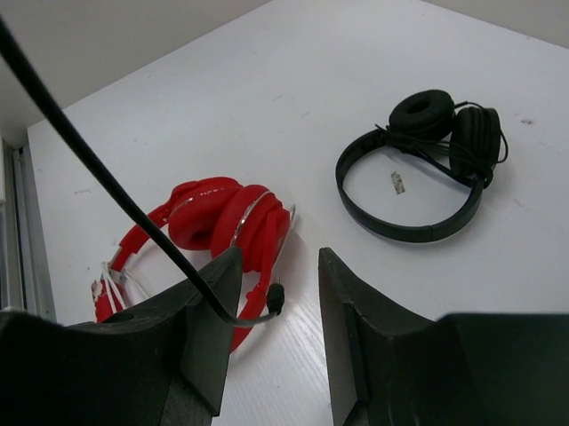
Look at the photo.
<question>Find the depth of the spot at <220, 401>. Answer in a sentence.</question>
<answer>The range from the camera to the spot at <220, 401> is 11 cm.</answer>
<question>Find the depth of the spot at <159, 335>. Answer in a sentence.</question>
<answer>The range from the camera to the spot at <159, 335> is 6 cm.</answer>
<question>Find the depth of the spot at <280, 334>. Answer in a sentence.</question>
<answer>The range from the camera to the spot at <280, 334> is 31 cm.</answer>
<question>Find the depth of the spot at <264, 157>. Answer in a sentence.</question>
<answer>The range from the camera to the spot at <264, 157> is 45 cm.</answer>
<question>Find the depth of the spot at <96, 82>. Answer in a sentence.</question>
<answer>The range from the camera to the spot at <96, 82> is 65 cm.</answer>
